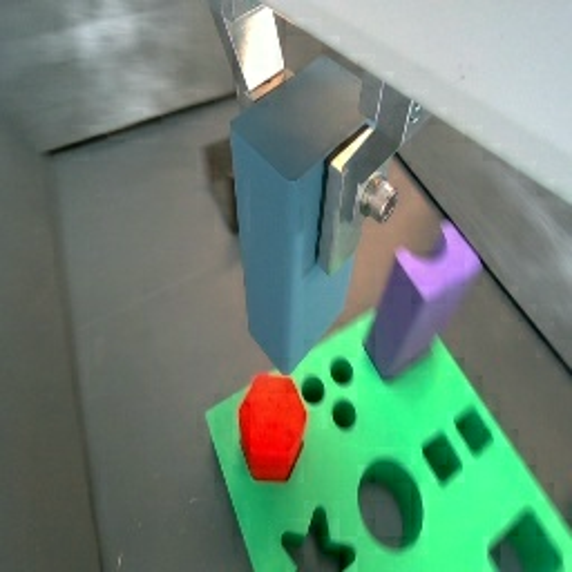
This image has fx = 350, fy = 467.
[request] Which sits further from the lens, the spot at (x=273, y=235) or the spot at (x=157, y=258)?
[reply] spot at (x=157, y=258)
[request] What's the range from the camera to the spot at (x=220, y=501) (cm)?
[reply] 31.8
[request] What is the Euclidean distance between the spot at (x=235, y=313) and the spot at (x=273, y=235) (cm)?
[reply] 28.8
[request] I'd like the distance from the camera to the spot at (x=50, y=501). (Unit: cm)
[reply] 28.1
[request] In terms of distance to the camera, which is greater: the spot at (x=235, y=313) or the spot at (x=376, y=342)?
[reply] spot at (x=235, y=313)
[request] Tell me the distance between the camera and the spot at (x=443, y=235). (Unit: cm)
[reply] 27.7
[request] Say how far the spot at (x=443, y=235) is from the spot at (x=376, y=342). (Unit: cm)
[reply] 9.1
